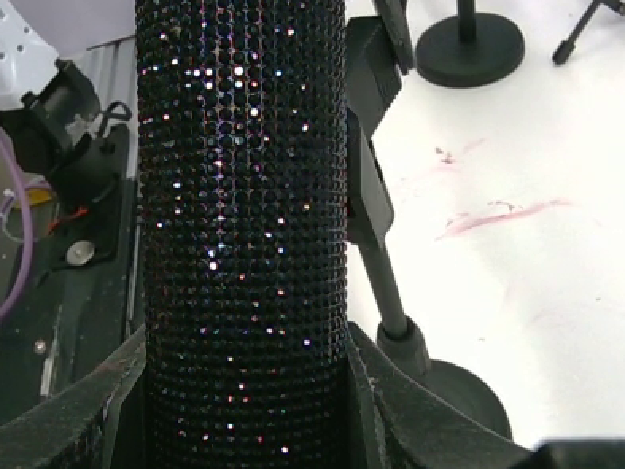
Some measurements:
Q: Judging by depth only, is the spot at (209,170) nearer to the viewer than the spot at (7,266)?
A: Yes.
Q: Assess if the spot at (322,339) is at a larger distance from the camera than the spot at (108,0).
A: No.
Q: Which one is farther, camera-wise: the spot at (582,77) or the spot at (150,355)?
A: spot at (582,77)
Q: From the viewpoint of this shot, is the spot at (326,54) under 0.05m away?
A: No.
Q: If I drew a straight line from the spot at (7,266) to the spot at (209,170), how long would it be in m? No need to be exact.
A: 0.59
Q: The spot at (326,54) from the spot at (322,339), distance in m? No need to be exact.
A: 0.05
